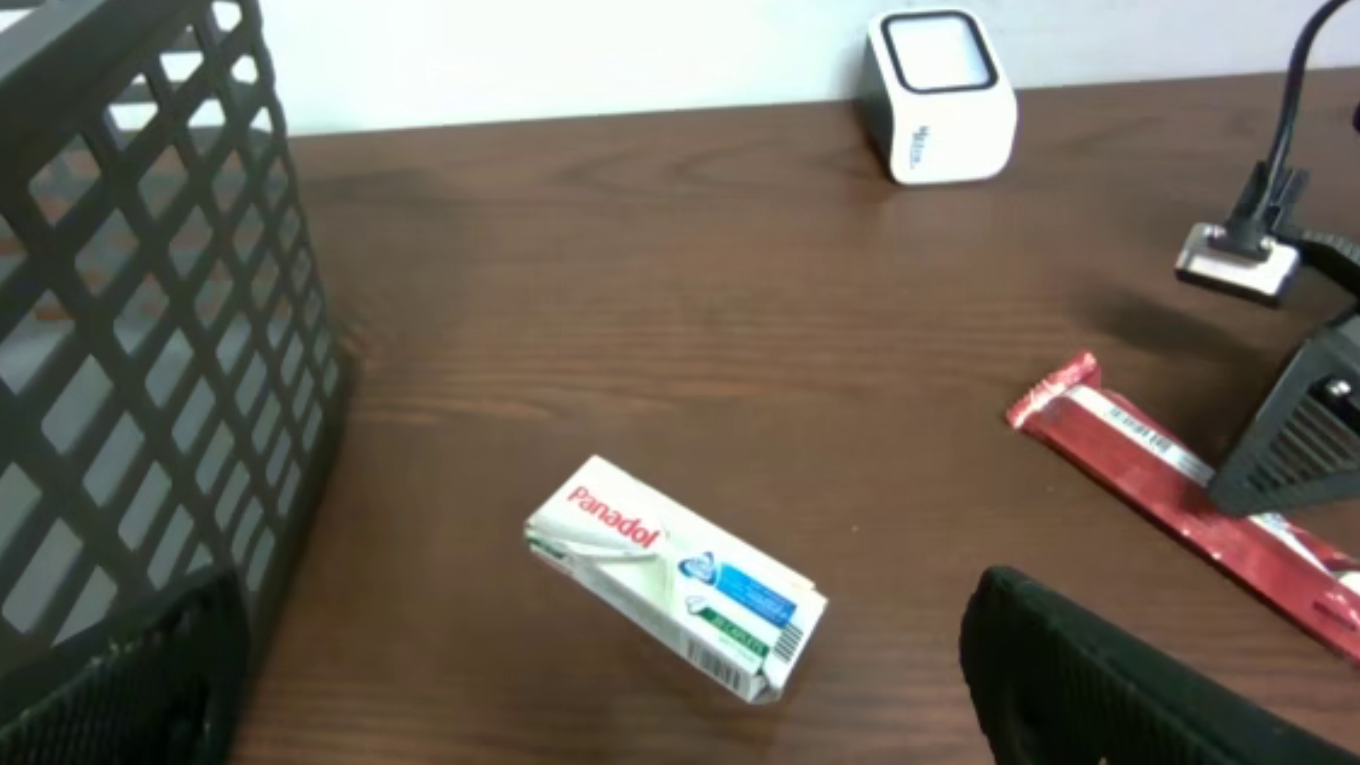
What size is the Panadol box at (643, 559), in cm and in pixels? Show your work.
Actual size ≈ 12.8 cm
Edge pixels: (545, 501), (800, 654)
Size in the image = √((800 - 545)² + (654 - 501)²) = 297 px
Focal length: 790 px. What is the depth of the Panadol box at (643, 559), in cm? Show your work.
Distance = focal length · actual size / size in the image = 790 · 12.8 / 297 = 34.0 cm
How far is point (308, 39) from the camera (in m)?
0.642
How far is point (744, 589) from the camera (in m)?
0.327
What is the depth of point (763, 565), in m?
0.337
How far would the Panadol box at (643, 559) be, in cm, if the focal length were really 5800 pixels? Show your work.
Distance = focal length · actual size / size in the image = 5800 · 12.8 / 297 = 250.0 cm
